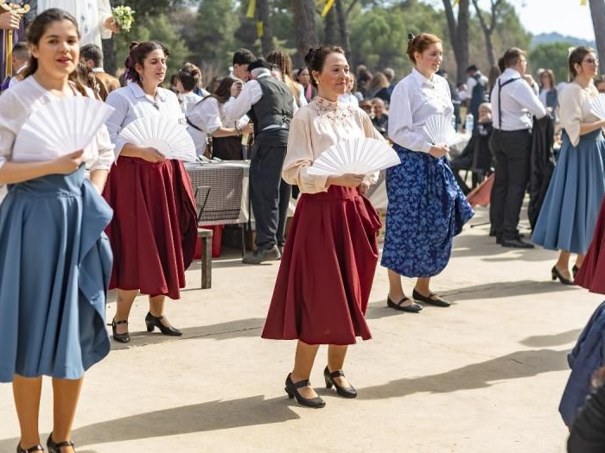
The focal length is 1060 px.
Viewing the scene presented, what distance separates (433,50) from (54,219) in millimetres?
3625

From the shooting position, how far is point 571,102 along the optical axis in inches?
306

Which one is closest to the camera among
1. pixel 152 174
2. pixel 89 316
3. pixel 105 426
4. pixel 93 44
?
pixel 89 316

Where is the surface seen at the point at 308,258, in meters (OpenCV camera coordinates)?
(0.03, 0.15, 4.88)

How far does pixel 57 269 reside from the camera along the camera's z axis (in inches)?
147

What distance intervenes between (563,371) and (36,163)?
3204 mm

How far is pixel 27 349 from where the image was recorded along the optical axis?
12.2 feet

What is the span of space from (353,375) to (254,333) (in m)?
1.00

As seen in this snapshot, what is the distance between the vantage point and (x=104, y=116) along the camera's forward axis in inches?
147

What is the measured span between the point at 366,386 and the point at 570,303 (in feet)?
8.61

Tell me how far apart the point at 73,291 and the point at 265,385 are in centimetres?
175

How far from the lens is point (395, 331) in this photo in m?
6.42

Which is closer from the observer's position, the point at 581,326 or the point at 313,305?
the point at 313,305

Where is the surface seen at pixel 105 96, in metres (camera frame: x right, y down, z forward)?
(-1.21, -0.80, 6.49)

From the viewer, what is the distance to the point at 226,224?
908 centimetres

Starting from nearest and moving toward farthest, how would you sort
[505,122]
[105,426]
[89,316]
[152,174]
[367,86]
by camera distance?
[89,316] < [105,426] < [152,174] < [505,122] < [367,86]

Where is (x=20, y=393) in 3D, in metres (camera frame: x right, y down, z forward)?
(-1.01, 0.60, 3.80)

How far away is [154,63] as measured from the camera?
5917 millimetres

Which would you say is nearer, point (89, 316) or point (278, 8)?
point (89, 316)

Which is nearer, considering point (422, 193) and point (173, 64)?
point (422, 193)

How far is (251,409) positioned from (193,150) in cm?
172

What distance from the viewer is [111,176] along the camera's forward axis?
5855 millimetres

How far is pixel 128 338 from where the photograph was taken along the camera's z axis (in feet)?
19.8
